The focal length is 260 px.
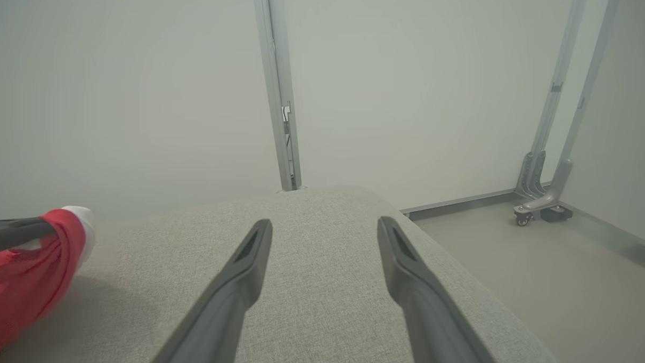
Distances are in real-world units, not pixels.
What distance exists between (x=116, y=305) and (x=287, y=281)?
179mm

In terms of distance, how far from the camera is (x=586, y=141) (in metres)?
0.848

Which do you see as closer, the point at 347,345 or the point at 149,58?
the point at 347,345

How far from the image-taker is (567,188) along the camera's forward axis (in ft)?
3.047

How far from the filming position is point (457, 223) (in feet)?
3.441

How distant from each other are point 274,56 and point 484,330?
72.4 centimetres

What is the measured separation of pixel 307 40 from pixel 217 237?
0.577 metres

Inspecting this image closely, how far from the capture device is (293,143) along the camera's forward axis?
805 mm

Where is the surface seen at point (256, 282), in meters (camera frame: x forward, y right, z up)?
(0.081, -0.021, -0.032)

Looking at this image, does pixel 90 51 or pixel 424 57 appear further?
pixel 424 57

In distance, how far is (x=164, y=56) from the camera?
64.6cm

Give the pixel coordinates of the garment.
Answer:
[27, 272]

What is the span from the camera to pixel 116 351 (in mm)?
215

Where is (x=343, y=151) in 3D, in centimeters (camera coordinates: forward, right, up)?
(86.2, 6.6, 9.5)

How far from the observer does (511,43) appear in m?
0.870

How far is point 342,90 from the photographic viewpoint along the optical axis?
31.09 inches

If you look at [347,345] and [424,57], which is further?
[424,57]

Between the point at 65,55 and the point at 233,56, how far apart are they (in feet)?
1.214
